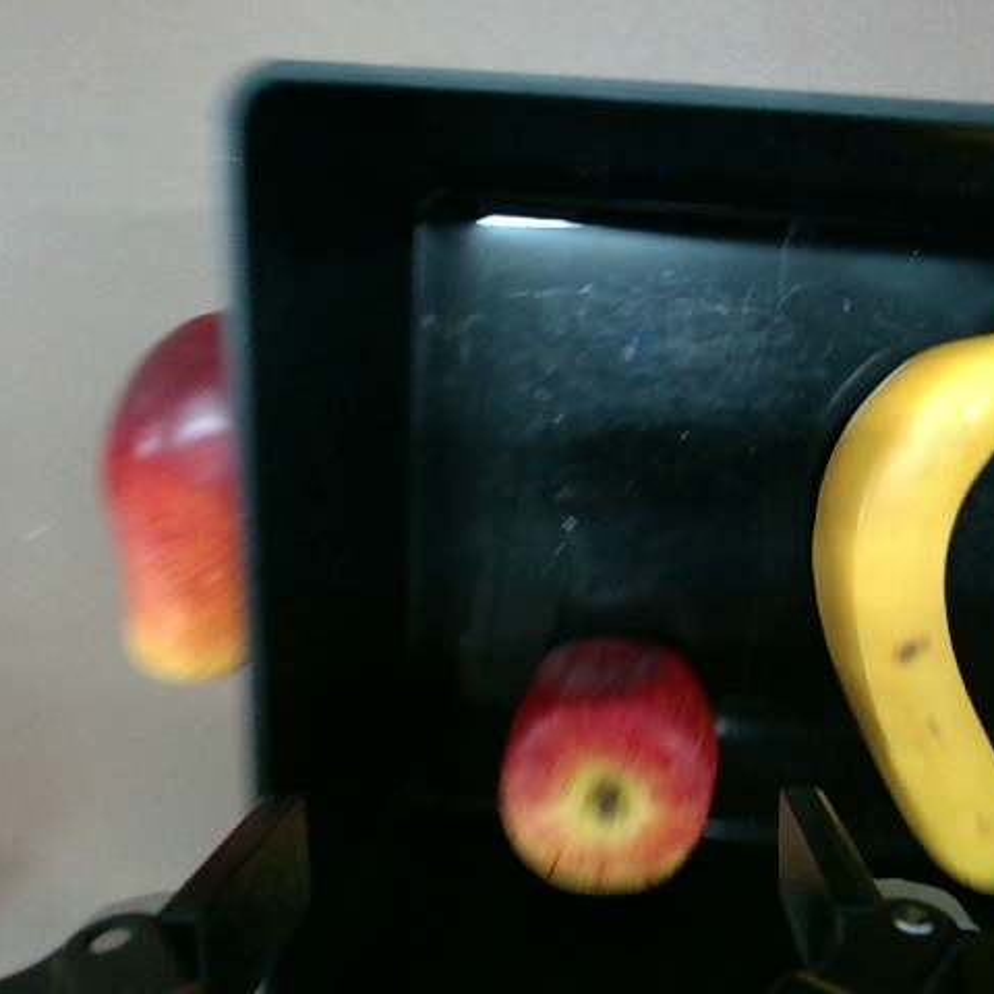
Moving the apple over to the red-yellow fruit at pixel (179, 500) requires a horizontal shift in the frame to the left.
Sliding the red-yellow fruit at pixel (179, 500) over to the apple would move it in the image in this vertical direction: down.
